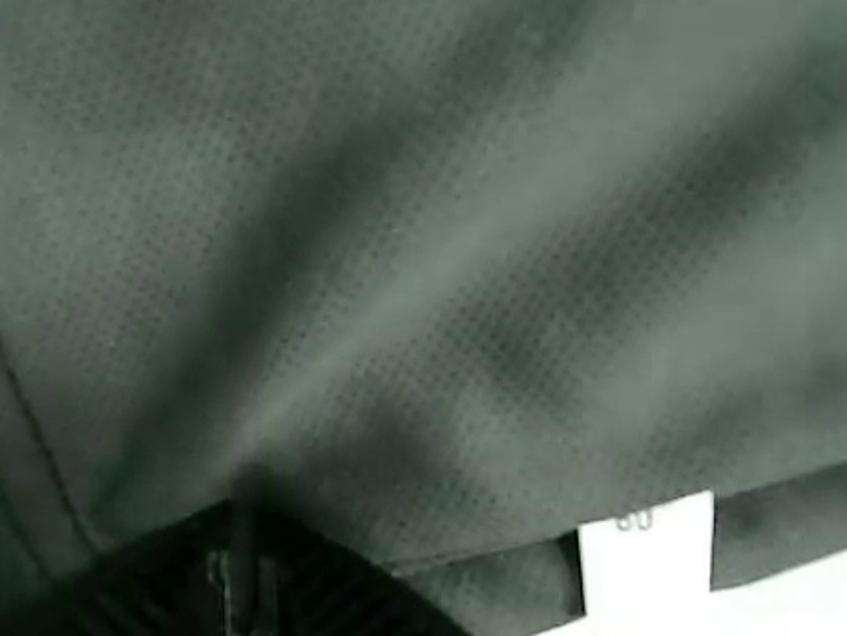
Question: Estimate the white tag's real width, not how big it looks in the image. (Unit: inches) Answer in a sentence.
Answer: Side to side, the width of the white tag is about 0.7 inches.

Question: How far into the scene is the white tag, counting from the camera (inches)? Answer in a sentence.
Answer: By my estimate, the white tag is 5.0 inches from the camera.

